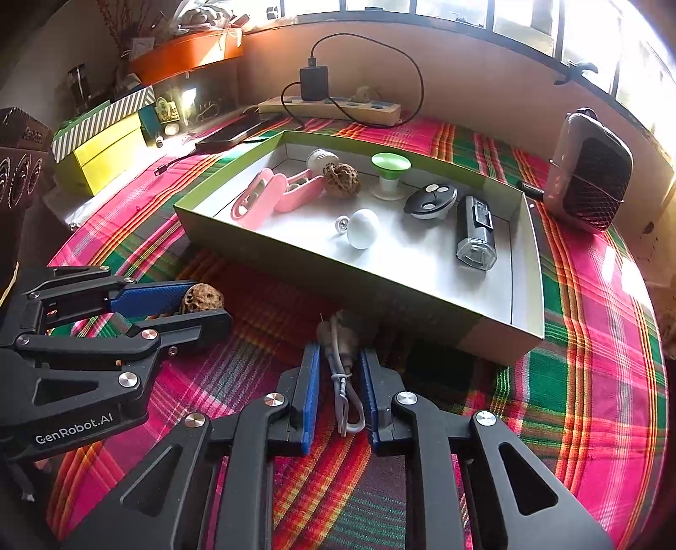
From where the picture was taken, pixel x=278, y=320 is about 5.6 inches away.
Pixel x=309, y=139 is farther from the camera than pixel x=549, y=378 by 4.6 inches.
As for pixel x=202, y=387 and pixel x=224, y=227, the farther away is pixel x=224, y=227.
